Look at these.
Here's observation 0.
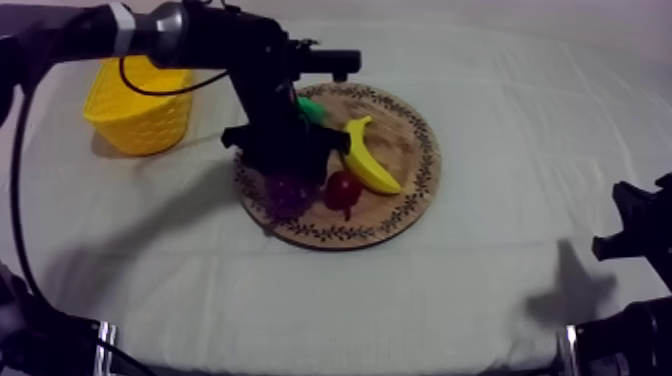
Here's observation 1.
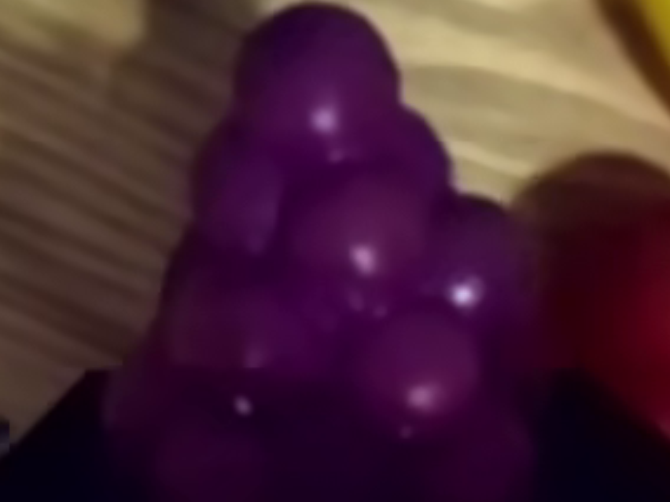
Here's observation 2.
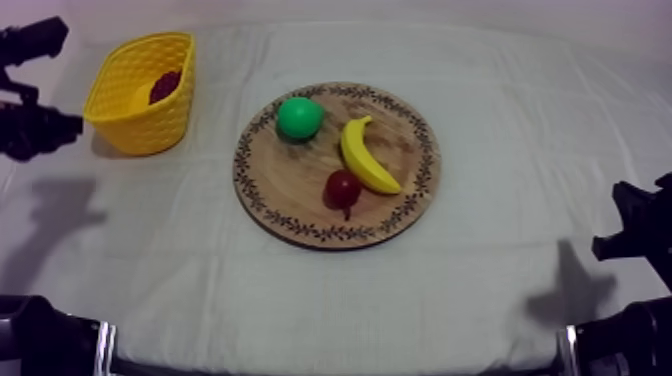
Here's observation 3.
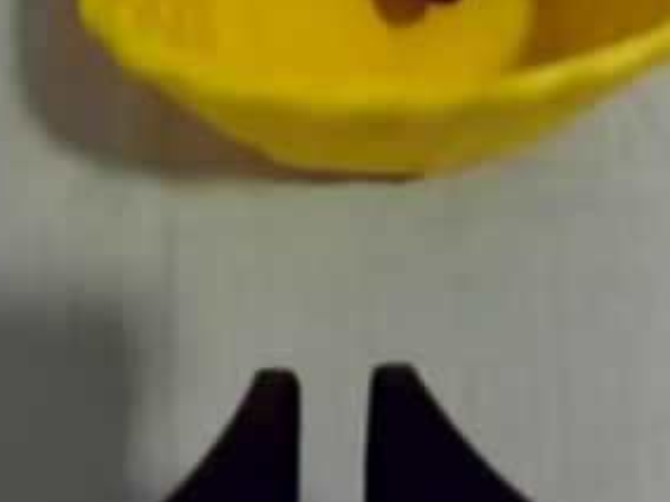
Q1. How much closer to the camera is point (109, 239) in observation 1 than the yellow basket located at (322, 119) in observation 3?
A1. 6.2 cm

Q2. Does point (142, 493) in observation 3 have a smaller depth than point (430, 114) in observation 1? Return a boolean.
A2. false

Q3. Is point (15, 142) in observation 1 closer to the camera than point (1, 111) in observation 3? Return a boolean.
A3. true

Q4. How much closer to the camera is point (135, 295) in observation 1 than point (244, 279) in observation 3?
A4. 14.8 cm

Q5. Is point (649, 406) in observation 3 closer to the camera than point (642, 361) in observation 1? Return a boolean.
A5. false

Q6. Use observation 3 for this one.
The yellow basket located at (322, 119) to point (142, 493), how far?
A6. 15.1 cm

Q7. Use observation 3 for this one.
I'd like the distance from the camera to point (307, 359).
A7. 30.9 cm

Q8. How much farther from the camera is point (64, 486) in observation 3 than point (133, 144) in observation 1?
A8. 14.3 cm

